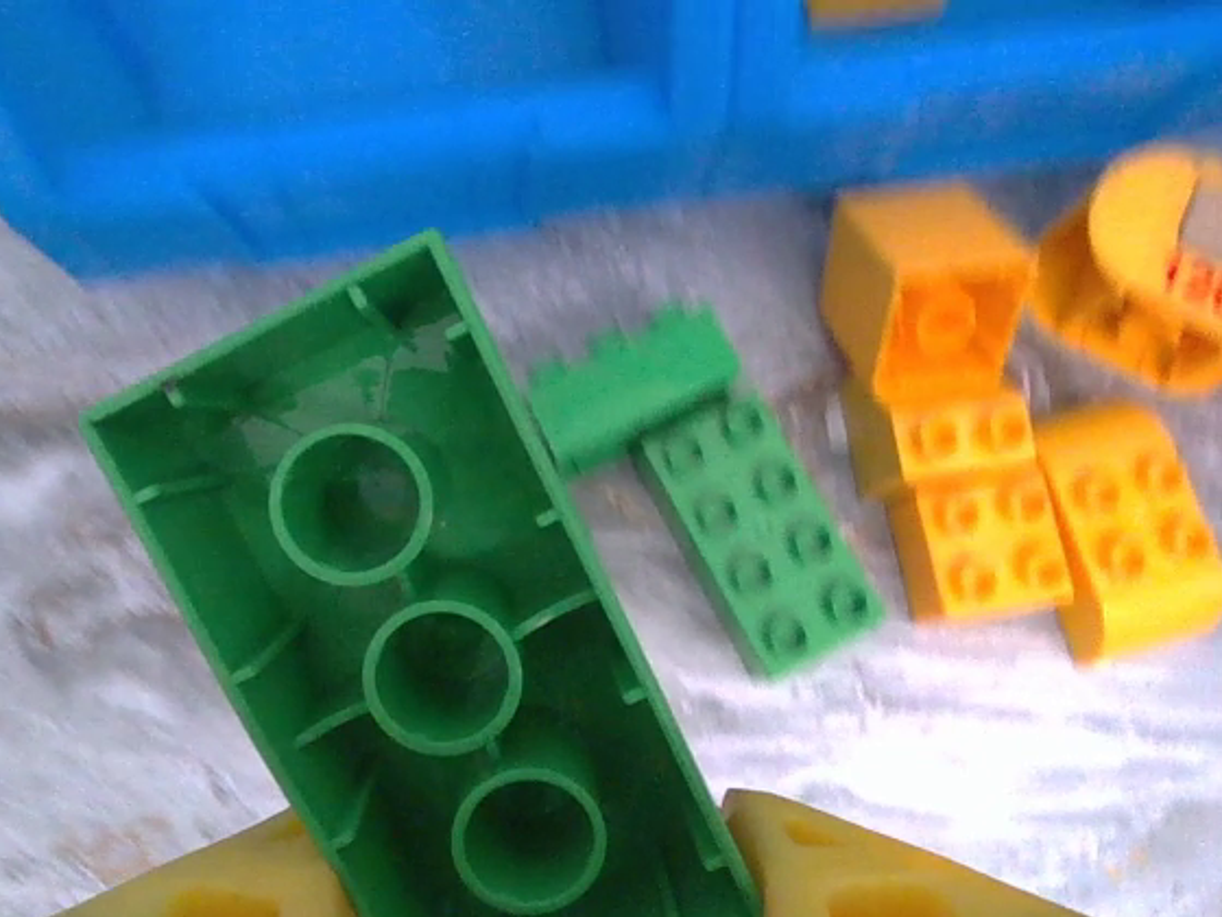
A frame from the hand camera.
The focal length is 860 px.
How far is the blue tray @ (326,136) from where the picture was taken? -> 17.7 centimeters
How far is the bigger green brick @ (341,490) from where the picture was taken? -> 9.1 centimeters
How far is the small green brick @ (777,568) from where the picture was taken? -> 19.9 centimeters
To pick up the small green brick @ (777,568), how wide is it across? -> 3.4 centimeters
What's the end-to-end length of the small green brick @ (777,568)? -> 6.4 centimeters
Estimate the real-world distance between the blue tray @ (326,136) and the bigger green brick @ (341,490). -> 11.8 centimeters
